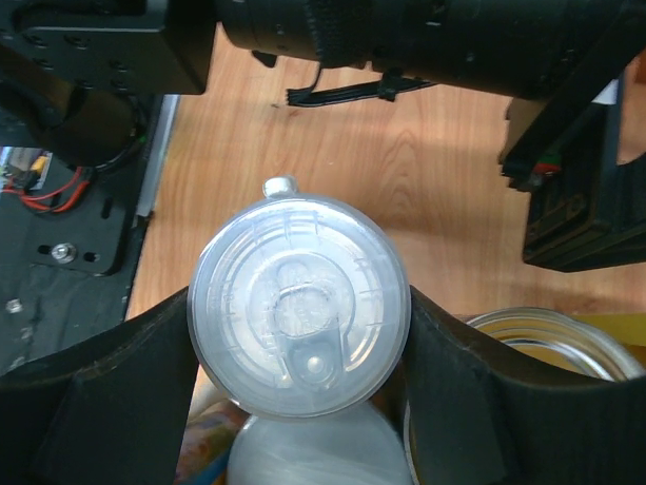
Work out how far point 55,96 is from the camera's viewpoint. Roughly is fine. 0.18 meters
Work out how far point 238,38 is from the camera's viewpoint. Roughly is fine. 0.14 meters
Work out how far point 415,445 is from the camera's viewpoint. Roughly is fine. 0.12 meters
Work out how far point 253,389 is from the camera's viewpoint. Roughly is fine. 0.12 meters
